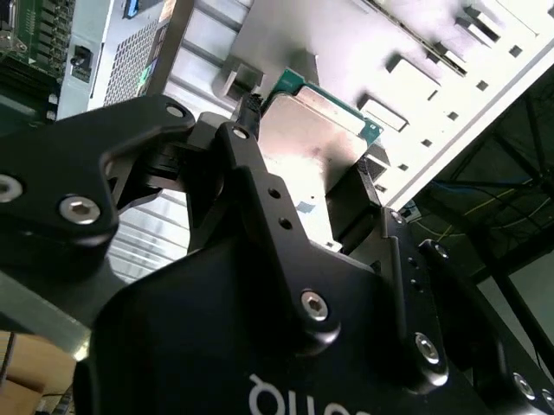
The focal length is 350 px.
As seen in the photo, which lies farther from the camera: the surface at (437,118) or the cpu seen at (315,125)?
the surface at (437,118)

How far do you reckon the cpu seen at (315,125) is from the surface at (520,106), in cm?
138.0 centimetres

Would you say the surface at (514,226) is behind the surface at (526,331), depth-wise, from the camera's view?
yes

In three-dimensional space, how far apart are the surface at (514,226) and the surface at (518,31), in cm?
152.3 centimetres

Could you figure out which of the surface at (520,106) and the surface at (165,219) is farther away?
the surface at (520,106)

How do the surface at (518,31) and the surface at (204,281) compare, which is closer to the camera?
the surface at (204,281)

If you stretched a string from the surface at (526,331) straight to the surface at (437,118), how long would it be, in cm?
113.7 centimetres

